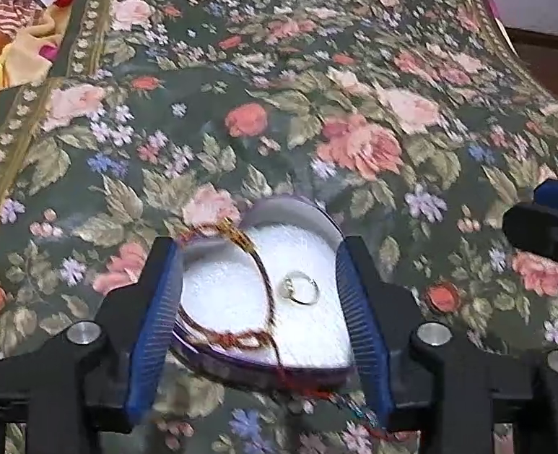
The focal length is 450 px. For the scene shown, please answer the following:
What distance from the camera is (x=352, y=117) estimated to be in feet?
0.988

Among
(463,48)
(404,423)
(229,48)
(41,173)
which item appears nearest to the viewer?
(404,423)

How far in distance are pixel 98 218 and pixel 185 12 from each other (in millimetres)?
369

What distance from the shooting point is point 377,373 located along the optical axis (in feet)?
0.265

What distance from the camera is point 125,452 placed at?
6.79 inches

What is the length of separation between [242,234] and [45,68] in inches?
14.65

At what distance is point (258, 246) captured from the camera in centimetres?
23.1

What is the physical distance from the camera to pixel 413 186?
0.891 feet

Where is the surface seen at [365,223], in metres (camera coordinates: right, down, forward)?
(0.052, -0.002, 0.264)

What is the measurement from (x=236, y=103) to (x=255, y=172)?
57mm

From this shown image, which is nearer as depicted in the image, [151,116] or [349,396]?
[349,396]

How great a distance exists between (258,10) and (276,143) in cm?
34.9

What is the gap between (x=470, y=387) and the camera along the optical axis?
0.071 meters

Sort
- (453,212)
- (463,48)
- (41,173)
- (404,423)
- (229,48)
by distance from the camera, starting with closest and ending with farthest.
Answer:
(404,423), (41,173), (453,212), (229,48), (463,48)

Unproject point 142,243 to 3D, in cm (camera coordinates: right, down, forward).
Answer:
(-7.5, 1.1, 24.0)

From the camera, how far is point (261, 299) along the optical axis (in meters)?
0.213

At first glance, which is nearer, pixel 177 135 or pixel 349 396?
pixel 349 396

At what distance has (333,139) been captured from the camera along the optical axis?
0.932ft

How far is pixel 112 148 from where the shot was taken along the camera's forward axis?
0.273 meters

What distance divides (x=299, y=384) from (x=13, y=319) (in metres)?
0.146

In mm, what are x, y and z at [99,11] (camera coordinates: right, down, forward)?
(-219, -253, 459)

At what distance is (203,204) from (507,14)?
2011 mm

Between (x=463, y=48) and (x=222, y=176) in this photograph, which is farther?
(x=463, y=48)
